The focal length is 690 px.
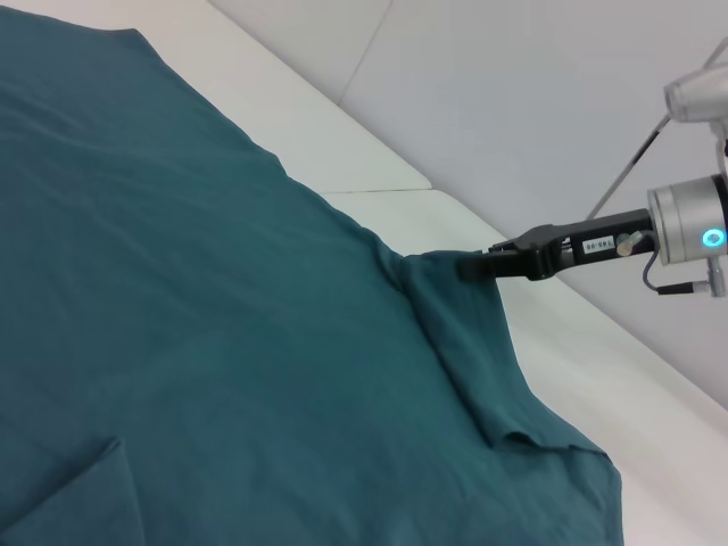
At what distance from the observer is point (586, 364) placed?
677 mm

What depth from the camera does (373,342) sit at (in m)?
0.494

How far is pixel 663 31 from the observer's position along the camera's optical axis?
0.765 meters

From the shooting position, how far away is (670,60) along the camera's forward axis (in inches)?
30.12

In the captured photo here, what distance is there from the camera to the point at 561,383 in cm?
60.8

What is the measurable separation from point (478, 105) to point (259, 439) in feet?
2.142

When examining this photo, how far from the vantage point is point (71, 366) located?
330mm

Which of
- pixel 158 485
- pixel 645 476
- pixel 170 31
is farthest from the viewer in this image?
pixel 170 31

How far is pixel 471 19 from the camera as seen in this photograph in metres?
0.882

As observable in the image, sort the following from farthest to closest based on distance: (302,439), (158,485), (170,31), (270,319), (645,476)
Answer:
(170,31), (645,476), (270,319), (302,439), (158,485)

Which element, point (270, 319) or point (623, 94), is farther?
point (623, 94)

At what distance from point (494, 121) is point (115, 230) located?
0.576 meters

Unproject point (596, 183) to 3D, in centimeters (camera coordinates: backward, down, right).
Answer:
(-82.8, -11.1, 28.5)

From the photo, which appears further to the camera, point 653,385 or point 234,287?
point 653,385

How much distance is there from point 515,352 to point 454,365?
0.120 meters

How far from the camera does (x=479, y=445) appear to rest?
455 millimetres

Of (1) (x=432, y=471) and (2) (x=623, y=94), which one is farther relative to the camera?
(2) (x=623, y=94)

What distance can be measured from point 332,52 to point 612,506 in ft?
2.438

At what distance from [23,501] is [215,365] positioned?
0.138 metres

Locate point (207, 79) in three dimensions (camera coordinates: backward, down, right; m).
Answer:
(-0.801, -0.228, -0.171)

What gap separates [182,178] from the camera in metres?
0.554

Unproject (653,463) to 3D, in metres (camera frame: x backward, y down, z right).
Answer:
(-0.572, 0.153, 0.243)

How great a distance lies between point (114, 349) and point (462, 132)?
0.657 meters
